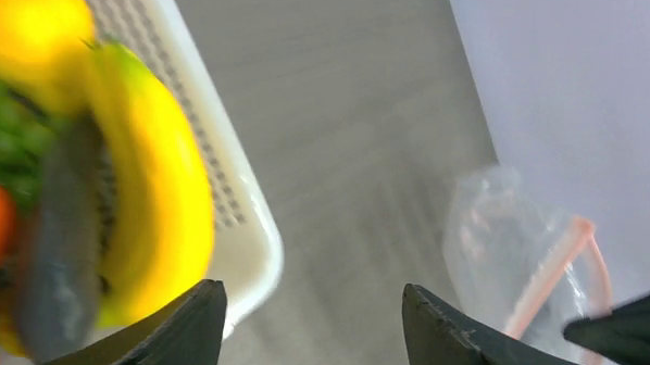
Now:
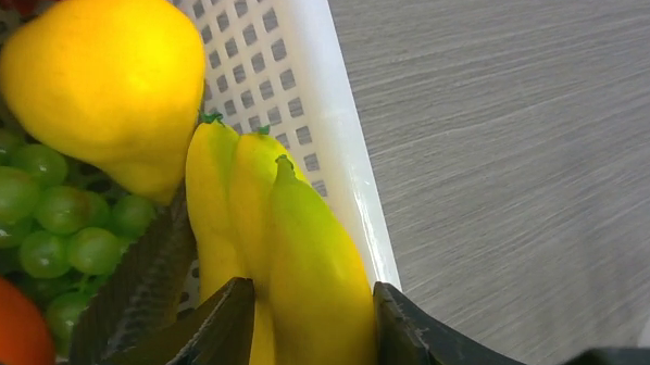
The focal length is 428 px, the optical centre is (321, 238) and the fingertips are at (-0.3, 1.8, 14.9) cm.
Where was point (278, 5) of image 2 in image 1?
[145, 0]
